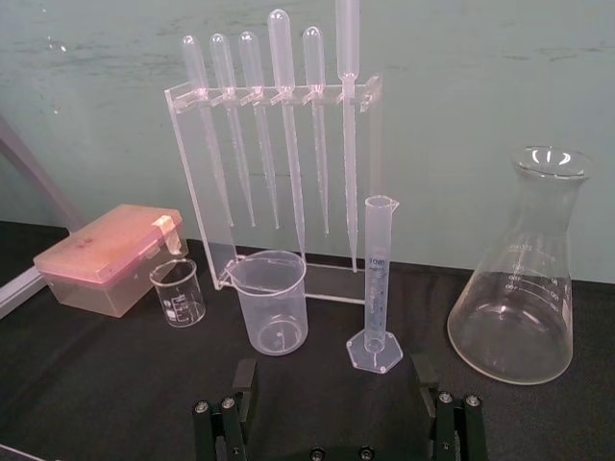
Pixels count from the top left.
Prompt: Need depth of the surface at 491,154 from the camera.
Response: around 53.6 centimetres

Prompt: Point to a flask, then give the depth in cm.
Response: 515,307, 26.4 centimetres

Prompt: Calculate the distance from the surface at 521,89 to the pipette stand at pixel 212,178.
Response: around 41.2 centimetres

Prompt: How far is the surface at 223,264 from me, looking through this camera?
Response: around 37.7 centimetres

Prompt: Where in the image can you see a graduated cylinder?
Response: 378,279

